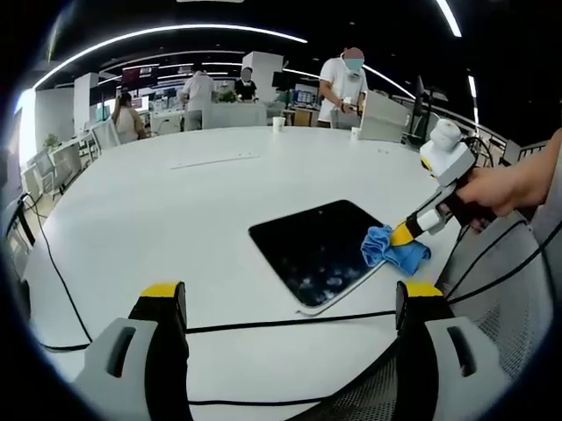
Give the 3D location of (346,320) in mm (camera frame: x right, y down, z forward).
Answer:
(64, 124, 176)

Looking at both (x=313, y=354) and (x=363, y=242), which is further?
(x=363, y=242)

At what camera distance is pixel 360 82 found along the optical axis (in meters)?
1.35

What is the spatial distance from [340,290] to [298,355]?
0.313 feet

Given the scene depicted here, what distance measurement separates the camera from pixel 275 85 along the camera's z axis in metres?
3.59

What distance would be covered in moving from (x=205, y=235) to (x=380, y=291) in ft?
0.87

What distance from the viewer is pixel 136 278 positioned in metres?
0.17

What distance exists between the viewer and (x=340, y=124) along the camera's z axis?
61.31 inches

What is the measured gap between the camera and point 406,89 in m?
3.88

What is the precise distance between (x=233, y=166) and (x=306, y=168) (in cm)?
21.4

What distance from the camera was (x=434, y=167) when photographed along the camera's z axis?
17.8 centimetres

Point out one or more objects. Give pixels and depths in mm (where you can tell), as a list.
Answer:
- blue cleaning cloth [392, 249]: 247 mm
- dark rectangular mirror [318, 249]
- round white table [176, 210]: 310 mm
- thin strip [216, 161]: 535 mm
- paper cup [277, 123]: 964 mm

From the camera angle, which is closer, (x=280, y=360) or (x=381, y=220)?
(x=280, y=360)

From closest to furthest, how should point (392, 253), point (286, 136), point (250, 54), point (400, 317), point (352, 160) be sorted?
point (400, 317) → point (392, 253) → point (352, 160) → point (286, 136) → point (250, 54)

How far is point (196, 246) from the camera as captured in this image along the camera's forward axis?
24.4cm

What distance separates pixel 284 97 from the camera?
377.8 cm

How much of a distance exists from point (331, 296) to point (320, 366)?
8.6 centimetres

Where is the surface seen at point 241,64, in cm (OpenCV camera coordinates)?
(-146.1, -444.3, 424.0)
